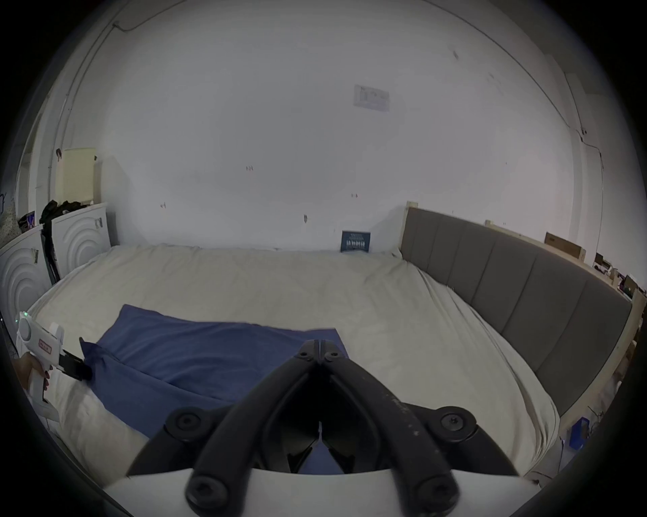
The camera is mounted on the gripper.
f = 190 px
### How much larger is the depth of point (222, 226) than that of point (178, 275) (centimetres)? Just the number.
41.9

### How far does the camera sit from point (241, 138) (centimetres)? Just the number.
88.5

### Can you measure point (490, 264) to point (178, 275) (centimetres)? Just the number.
110.6

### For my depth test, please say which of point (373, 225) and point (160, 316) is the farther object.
point (373, 225)

